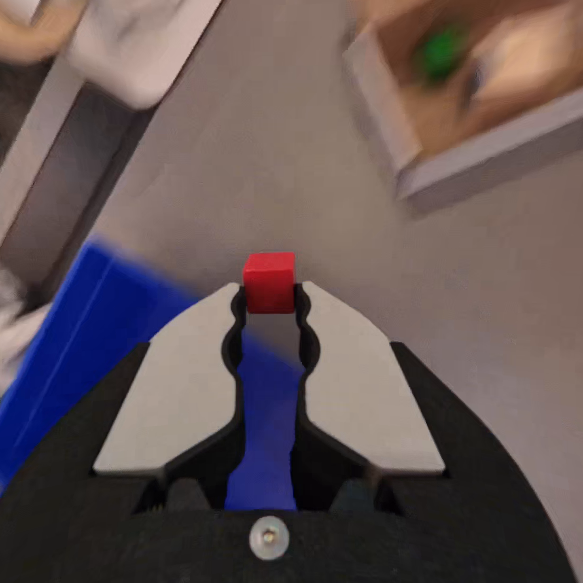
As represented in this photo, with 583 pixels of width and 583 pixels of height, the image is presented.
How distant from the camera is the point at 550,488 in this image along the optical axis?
0.234m

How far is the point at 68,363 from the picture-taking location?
0.266 meters

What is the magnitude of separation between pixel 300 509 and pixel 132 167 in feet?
1.256

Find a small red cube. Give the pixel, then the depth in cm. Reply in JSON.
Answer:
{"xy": [268, 282], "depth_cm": 12.7}

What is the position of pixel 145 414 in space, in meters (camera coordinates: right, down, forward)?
(-0.033, 0.028, 0.069)

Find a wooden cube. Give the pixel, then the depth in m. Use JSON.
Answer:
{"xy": [516, 49], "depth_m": 0.234}

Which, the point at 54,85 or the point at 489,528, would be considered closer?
the point at 489,528

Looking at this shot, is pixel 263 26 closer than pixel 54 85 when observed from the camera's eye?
Yes

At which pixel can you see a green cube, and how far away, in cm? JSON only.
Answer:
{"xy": [439, 55], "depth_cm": 26.0}

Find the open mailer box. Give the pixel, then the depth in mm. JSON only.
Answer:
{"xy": [516, 125], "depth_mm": 232}

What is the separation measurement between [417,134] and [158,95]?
0.879 feet

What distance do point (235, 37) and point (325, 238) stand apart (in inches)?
8.99

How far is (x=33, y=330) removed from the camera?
341mm

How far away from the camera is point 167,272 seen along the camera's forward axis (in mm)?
333

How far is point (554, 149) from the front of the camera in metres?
0.259

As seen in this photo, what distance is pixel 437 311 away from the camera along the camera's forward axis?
266 millimetres

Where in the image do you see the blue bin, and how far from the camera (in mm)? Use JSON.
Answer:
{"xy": [88, 343], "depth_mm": 274}

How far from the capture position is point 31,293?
14.87 inches

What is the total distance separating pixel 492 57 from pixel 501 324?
185 mm

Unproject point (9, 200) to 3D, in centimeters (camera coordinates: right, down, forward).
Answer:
(-36.3, -11.4, 40.4)

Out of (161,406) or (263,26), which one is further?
(263,26)

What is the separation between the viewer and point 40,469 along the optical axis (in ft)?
0.186
